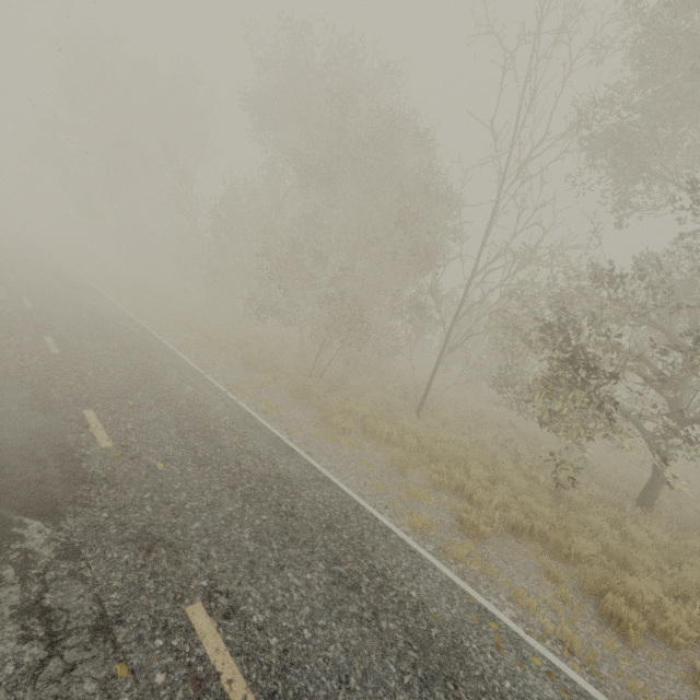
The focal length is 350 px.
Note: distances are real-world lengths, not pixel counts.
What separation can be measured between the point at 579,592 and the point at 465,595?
2.82 meters

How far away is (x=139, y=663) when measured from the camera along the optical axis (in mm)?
3164

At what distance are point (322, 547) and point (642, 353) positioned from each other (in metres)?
7.67

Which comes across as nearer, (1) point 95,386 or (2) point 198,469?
(2) point 198,469

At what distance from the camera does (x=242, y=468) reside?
6.64 m

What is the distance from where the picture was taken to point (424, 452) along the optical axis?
34.0ft

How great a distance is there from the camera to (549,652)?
15.6ft

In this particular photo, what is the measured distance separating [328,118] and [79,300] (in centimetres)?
1381

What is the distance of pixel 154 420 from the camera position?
7.36 meters

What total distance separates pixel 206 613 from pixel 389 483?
5.14 m

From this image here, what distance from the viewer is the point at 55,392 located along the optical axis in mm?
7270

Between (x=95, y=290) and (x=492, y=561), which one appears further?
(x=95, y=290)

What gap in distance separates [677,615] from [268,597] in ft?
22.4

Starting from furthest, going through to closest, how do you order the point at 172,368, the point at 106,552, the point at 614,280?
the point at 172,368 > the point at 614,280 > the point at 106,552

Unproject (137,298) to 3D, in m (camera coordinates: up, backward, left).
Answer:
(3.14, -21.12, 12.84)

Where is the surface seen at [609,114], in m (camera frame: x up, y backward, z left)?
(7.22, -10.73, -7.96)

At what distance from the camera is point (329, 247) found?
64.8 ft

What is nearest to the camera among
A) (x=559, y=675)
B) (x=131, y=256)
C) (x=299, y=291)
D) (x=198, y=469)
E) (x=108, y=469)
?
(x=559, y=675)

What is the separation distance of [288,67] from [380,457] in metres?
20.6

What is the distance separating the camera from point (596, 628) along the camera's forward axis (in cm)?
567

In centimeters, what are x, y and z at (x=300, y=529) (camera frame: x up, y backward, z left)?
(-282, -549, 78)

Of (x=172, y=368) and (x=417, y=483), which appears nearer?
(x=417, y=483)

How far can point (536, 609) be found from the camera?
568 centimetres
